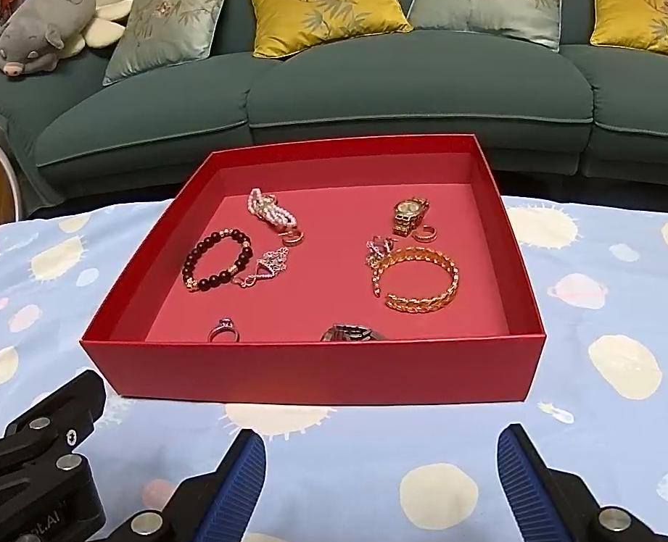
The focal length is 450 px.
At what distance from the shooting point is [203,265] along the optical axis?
34.0cm

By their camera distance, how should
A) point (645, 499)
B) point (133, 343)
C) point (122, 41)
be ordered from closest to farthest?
point (645, 499) → point (133, 343) → point (122, 41)

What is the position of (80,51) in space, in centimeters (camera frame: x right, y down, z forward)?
(-85.7, -74.5, 118.4)

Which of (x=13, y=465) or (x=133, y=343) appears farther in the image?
(x=133, y=343)

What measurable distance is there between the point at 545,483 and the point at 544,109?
2.753 ft

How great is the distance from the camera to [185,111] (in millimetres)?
927

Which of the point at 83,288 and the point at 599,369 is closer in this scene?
the point at 599,369

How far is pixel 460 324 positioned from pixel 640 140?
29.61 inches

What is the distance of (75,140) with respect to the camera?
100.8 centimetres

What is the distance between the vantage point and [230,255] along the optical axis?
34.6 centimetres

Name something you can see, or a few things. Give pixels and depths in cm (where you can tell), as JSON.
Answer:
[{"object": "dark bead bracelet", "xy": [215, 260]}, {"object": "gold watch", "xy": [411, 215], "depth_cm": 33.4}, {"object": "silver ring", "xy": [224, 327]}, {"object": "gold cuff bangle", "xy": [422, 282]}, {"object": "shallow red box", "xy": [306, 378], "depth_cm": 21.1}]

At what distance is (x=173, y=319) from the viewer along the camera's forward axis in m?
0.296

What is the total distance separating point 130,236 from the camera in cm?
40.2

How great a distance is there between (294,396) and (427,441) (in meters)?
0.071

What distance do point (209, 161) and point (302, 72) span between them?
2.005ft

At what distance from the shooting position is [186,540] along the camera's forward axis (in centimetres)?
7.1

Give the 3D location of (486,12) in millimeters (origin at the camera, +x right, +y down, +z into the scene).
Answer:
(377, -693, 986)

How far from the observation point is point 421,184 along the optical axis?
39.3cm
